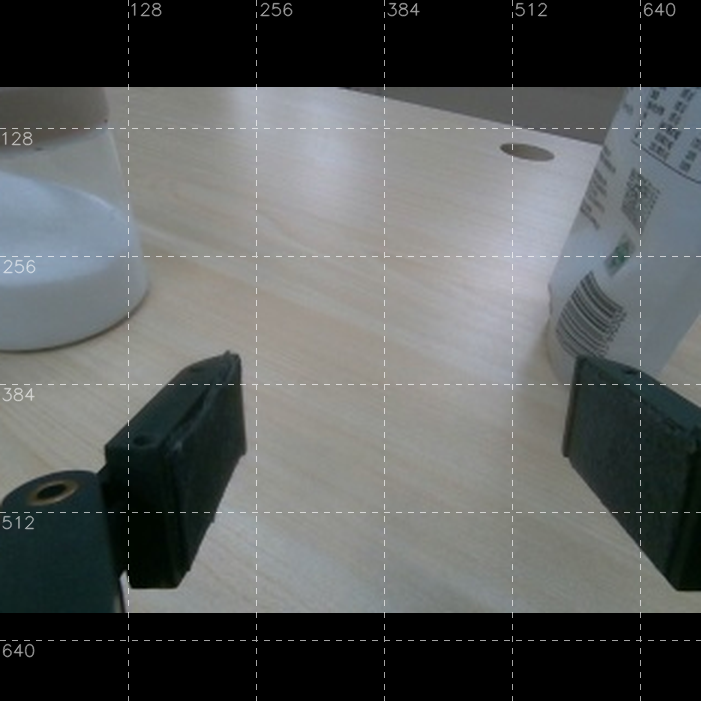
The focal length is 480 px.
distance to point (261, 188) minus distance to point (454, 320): 10.3 cm
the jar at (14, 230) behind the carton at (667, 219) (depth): 2.2 cm
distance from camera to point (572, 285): 18.3 cm
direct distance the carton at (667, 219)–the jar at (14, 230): 20.3 cm
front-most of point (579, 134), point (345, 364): point (345, 364)
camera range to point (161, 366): 18.6 cm
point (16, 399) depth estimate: 16.9 cm
